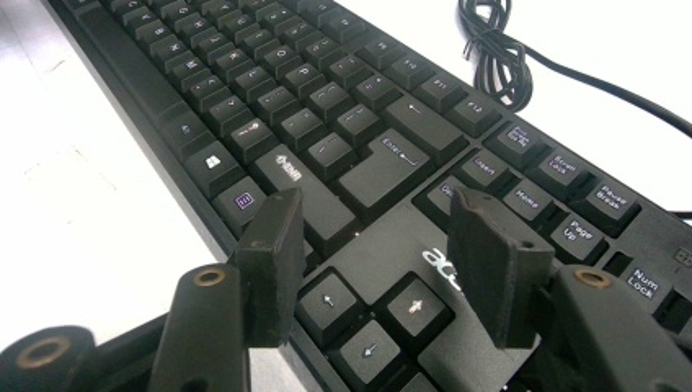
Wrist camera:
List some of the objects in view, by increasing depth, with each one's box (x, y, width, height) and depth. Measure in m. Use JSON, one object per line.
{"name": "black computer keyboard", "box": [49, 0, 643, 390], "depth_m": 0.156}
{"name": "black coiled cable", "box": [459, 0, 233, 137], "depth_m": 0.185}

